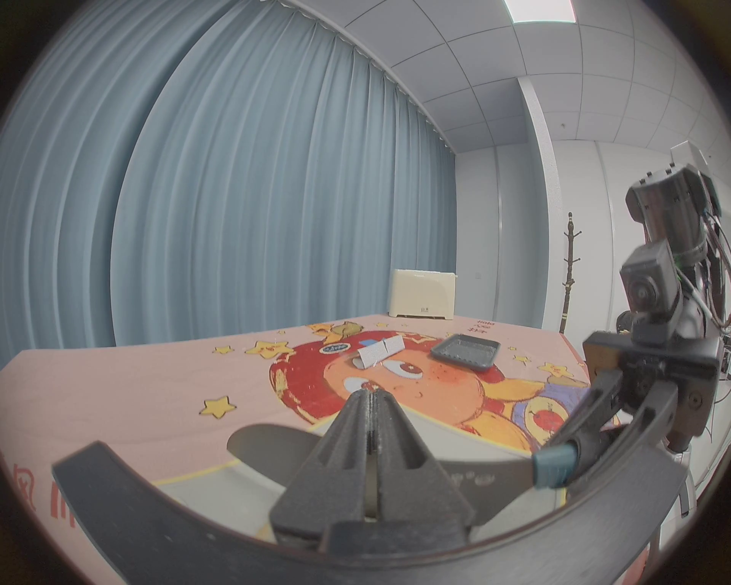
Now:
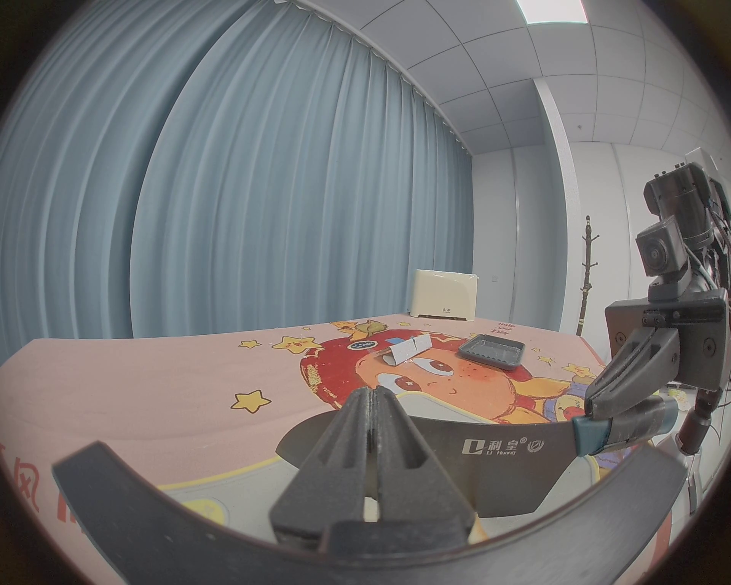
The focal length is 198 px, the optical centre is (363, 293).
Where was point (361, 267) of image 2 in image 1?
[342, 267]
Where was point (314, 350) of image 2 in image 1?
[286, 354]
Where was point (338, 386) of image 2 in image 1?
[304, 391]
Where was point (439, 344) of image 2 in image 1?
[412, 345]
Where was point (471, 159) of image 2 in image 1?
[454, 157]
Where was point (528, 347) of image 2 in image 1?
[504, 346]
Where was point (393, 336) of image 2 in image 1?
[367, 338]
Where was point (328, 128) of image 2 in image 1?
[308, 127]
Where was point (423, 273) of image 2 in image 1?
[401, 273]
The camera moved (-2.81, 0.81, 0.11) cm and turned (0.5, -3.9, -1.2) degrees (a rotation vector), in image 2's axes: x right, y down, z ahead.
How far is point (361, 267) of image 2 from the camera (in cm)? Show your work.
In image 1: (342, 267)
Lens distortion: small
Corrected for the turn = (342, 267) rotated by (-0.5, 3.9, 1.2) degrees = (356, 269)
Shift in x = 356 − 361 = -5 px, too small to triangulate
Depth ≈ 124.6 cm
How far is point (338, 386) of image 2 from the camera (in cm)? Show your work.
In image 1: (304, 391)
Lens distortion: too large to triangulate
Depth ≈ 21.1 cm
